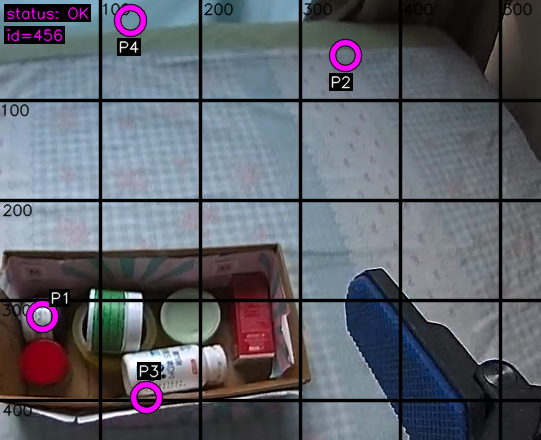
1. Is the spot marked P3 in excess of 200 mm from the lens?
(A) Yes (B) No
A
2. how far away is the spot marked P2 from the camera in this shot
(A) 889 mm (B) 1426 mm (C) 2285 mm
A
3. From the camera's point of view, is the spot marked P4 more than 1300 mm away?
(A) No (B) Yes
A
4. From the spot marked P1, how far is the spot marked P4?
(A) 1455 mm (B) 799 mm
B
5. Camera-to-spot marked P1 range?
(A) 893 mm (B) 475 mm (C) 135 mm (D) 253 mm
B
